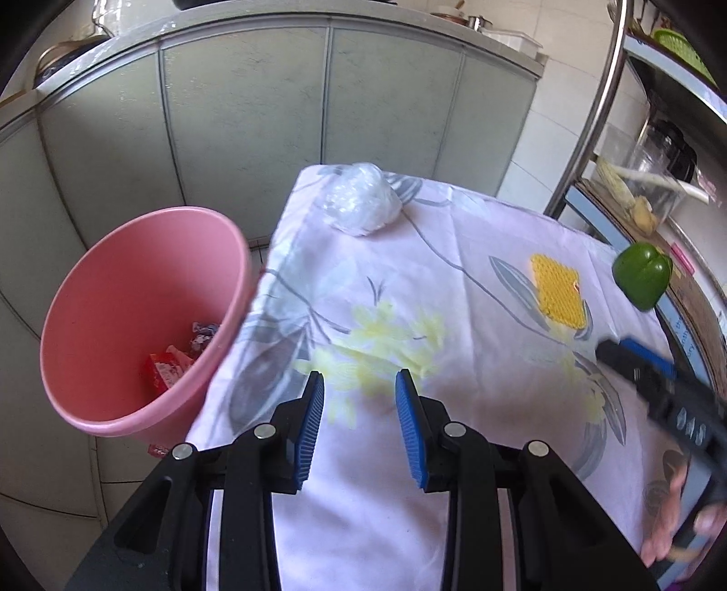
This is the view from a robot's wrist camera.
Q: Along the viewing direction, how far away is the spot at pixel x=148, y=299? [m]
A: 0.269 meters
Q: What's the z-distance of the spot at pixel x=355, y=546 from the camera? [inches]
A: 4.0 inches
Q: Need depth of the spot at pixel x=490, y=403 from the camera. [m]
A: 0.159 meters
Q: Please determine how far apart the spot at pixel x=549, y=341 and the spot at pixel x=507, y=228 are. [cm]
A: 14.3 centimeters
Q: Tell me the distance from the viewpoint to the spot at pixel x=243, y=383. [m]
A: 0.140 meters
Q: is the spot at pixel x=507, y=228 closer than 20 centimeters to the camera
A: no
